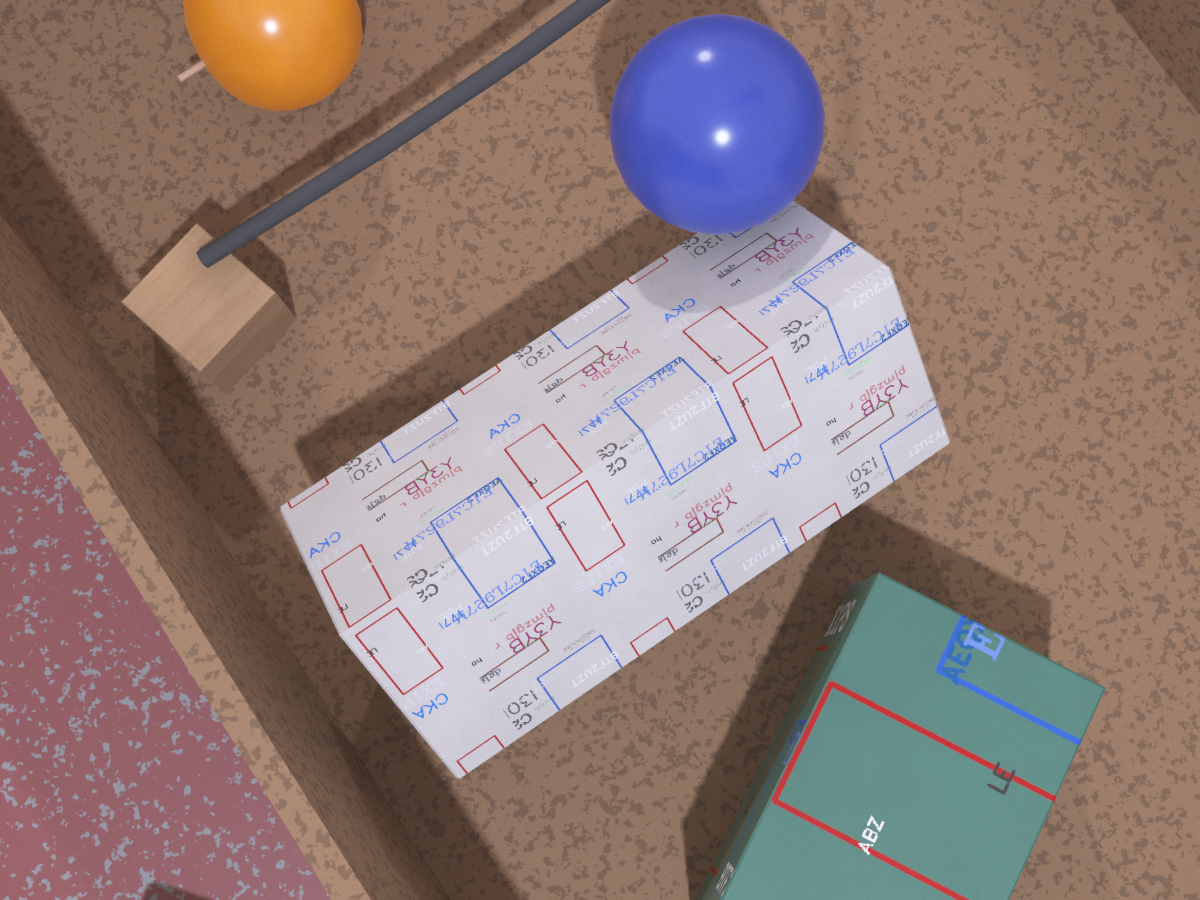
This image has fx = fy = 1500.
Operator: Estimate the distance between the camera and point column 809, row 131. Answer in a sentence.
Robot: The distance between the lens and point column 809, row 131 is 45 cm.
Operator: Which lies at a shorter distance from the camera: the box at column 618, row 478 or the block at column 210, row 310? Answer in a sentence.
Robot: The nearer to the camera, of the box at column 618, row 478 and the block at column 210, row 310, is the box.
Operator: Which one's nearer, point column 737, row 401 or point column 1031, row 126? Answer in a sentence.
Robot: Of point column 737, row 401 and point column 1031, row 126, nearest the camera position is point column 737, row 401.
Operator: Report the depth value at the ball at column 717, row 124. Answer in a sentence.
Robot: As far as I can tell, the ball at column 717, row 124 is 44 cm from the camera.
